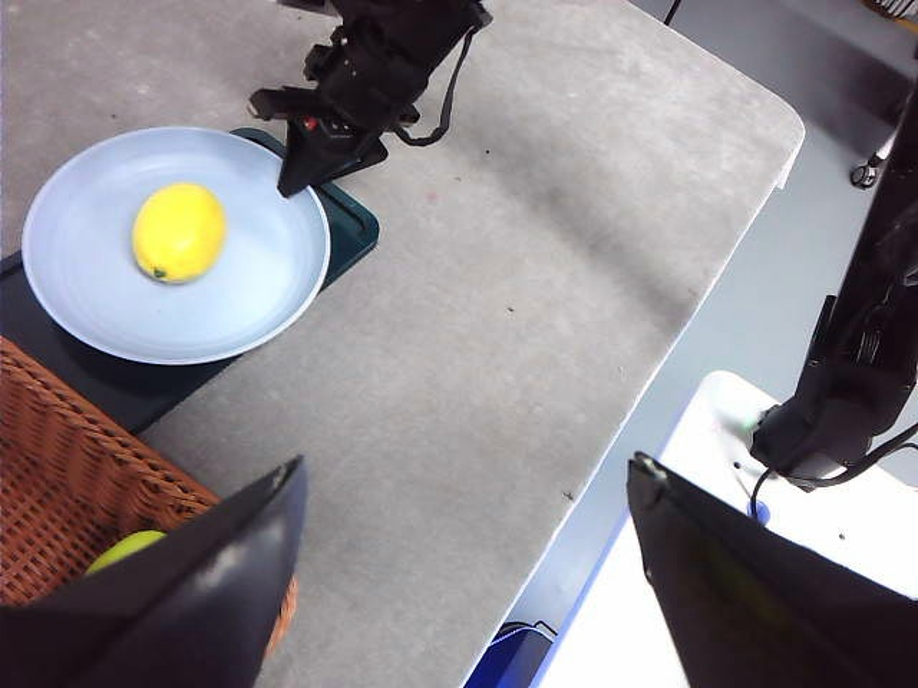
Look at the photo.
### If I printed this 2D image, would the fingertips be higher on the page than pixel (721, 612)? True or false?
True.

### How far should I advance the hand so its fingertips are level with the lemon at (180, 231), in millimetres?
Approximately 346 mm.

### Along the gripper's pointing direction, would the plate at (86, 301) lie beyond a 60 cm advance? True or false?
False.

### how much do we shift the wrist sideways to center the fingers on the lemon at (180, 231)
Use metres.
Left: 0.201 m.

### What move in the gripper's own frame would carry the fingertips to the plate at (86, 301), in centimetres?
Left: 26.3 cm, down: 5.8 cm, forward: 32.5 cm.

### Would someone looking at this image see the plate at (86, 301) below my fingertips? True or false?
False.

